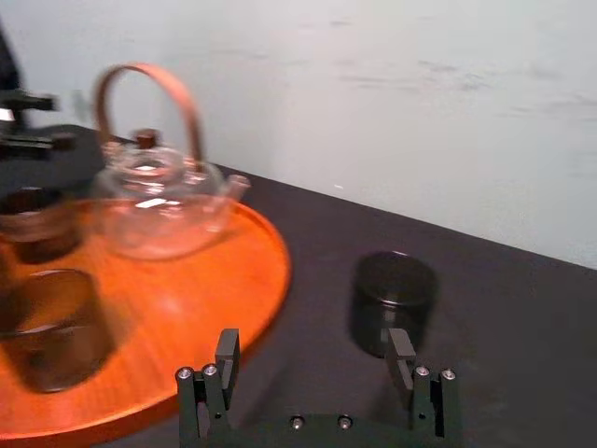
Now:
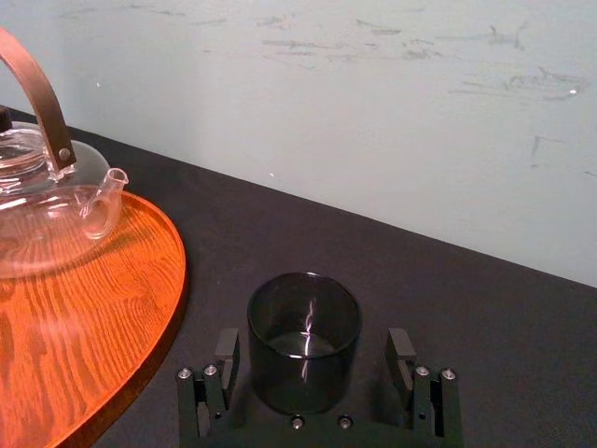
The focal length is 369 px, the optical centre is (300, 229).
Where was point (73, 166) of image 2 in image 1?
[200, 175]
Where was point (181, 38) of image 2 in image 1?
[266, 75]
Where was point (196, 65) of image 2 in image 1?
[277, 97]
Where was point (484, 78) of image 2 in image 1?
[526, 104]
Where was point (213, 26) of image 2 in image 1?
[294, 66]
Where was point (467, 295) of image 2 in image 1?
[516, 282]
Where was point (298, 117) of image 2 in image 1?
[364, 137]
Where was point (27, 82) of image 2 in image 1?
[183, 113]
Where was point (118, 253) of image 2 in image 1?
[225, 244]
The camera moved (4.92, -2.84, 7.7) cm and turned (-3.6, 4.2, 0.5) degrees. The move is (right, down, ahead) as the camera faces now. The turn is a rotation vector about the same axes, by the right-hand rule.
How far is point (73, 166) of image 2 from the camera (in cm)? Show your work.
In image 1: (200, 175)
Lens distortion: small
Without the rotation = (200, 175) rotated by (3.6, -4.2, -0.5) degrees = (168, 151)
Shift in x = 168 - 73 = 95 px
Pixels from centre = 168 - 300 = -132 px
Depth = (focal length * move right - pixels from centre * move ahead) / shift = (369 * 4.92 - (-132) * 7.7) / 95 = (1815.48 - (-1016.4)) / 95 = 2831.88 / 95 = 29.8 cm
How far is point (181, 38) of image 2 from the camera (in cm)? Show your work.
In image 1: (266, 75)
Lens distortion: small
Without the rotation = (266, 75) rotated by (3.6, -4.2, -0.5) degrees = (236, 46)
Shift in x = 236 - 181 = 55 px
Pixels from centre = 236 - 300 = -64 px
Depth = (focal length * move right - pixels from centre * move ahead) / shift = (369 * 4.92 - (-64) * 7.7) / 55 = (1815.48 - (-492.8)) / 55 = 2308.28 / 55 = 42.0 cm
